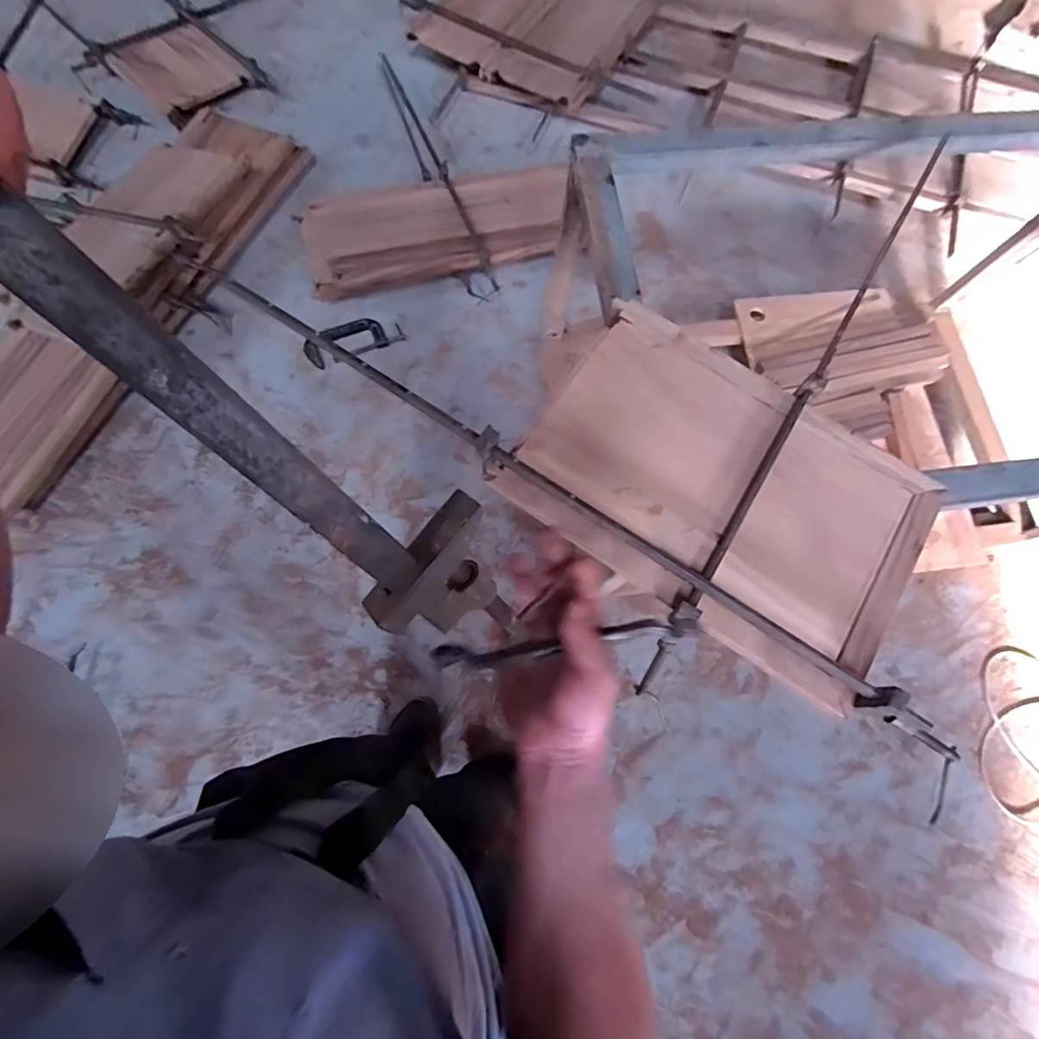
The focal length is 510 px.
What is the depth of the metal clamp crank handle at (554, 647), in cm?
37.7
